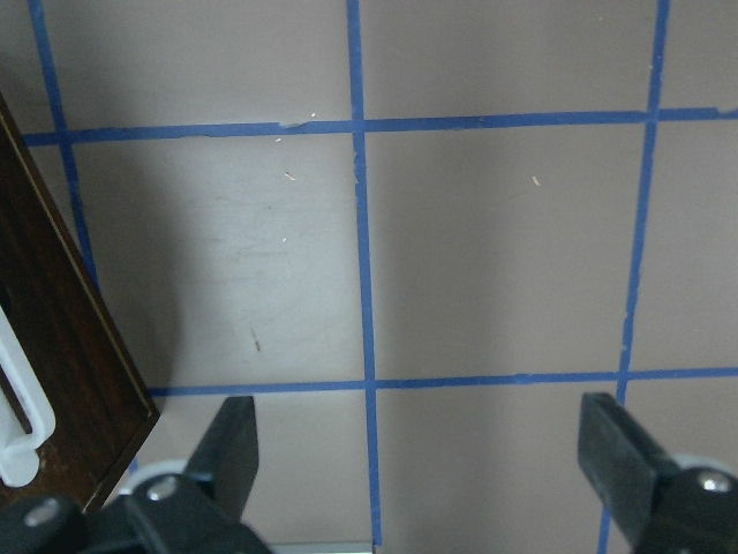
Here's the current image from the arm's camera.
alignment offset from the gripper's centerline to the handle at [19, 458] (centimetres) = 23.9 to the left, 11.0 down
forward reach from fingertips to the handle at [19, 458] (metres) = 0.150
